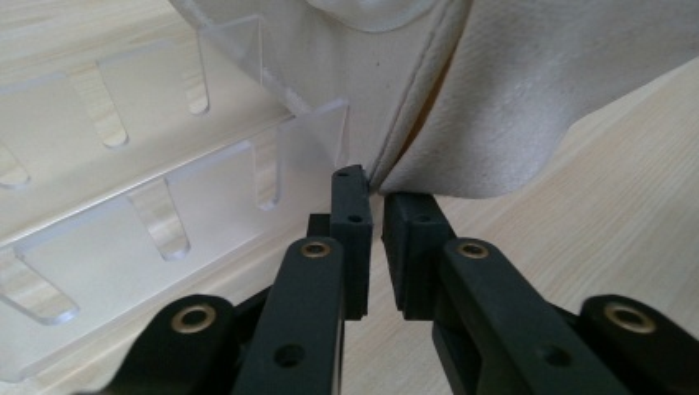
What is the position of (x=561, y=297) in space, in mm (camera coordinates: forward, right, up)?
(170, 101, -48)

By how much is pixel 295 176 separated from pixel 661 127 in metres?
0.26

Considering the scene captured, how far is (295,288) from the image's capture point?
65 mm

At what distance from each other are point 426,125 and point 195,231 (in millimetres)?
92

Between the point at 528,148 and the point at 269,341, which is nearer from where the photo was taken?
the point at 269,341

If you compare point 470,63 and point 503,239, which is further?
point 503,239

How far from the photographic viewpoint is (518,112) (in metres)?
0.08

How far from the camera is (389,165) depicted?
0.10 m

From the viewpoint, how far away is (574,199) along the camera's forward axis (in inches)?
8.01

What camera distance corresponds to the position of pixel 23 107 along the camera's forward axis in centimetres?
12.6

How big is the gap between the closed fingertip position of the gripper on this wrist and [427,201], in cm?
1.8

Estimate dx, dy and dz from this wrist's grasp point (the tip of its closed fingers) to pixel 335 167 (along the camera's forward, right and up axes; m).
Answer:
(0.047, -0.016, 0.016)

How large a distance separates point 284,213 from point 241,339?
101mm

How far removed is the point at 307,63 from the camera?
0.15 metres

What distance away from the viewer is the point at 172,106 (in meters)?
0.16

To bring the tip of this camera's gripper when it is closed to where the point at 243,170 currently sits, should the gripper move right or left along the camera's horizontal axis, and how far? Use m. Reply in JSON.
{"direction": "left", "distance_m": 0.047}

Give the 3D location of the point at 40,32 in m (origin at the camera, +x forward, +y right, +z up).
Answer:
(0.243, -0.211, 0.113)

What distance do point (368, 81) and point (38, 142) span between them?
0.13m

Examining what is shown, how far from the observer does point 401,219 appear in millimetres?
88

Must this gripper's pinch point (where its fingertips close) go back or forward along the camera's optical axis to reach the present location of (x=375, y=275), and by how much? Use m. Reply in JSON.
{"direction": "forward", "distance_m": 0.056}

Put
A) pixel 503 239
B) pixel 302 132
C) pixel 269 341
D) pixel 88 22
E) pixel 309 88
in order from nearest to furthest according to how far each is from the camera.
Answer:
pixel 269 341, pixel 302 132, pixel 309 88, pixel 503 239, pixel 88 22

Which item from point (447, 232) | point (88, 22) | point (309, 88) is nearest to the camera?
point (447, 232)

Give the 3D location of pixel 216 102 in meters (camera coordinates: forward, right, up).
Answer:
(0.177, -0.066, 0.047)

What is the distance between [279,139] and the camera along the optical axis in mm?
124

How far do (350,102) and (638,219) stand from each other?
0.608ft

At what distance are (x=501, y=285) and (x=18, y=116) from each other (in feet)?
0.54
